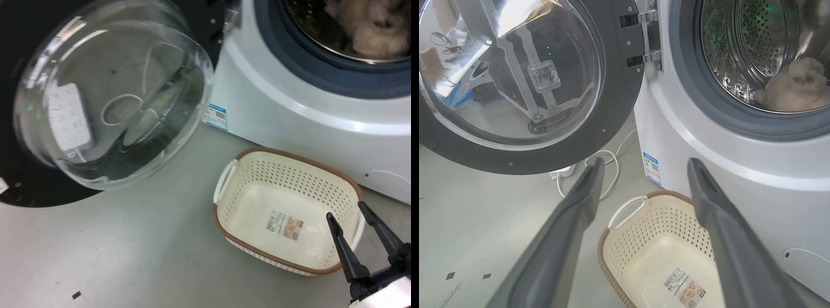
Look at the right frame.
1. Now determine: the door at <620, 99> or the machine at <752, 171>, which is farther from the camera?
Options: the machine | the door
the door
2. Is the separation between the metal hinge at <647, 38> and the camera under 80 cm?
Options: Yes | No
Yes
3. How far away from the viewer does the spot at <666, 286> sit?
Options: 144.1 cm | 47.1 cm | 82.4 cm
47.1 cm
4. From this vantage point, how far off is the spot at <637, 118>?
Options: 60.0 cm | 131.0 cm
60.0 cm
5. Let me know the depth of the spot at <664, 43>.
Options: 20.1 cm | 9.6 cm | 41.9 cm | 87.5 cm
41.9 cm
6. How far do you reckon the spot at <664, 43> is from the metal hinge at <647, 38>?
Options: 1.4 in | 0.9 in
1.4 in
